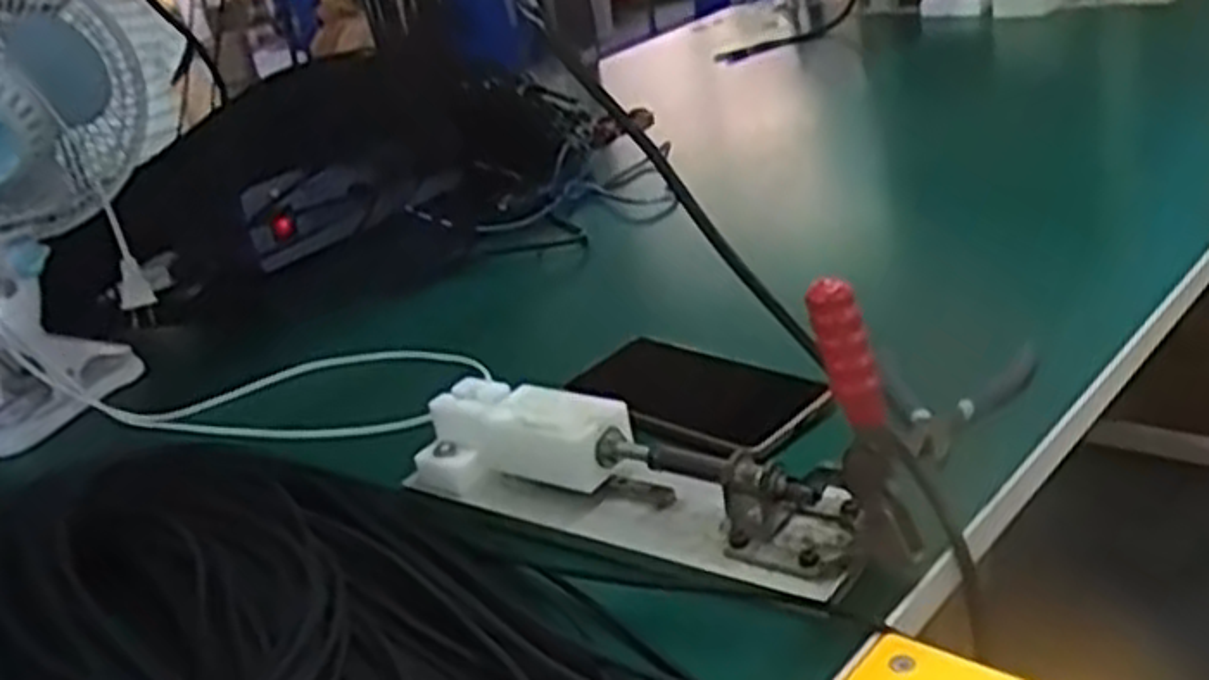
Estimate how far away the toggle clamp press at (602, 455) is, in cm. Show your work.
Edges: (403, 484), (871, 358)
True size ≈ 23.0 cm
Size in pixels = sqrt((871 - 403)^2 + (484 - 358)^2) = 485 px
Focal length ≈ 1150 px
Depth = focal length * true size / size in pixels = 1150 * 23.0 / 485 = 54.5 cm
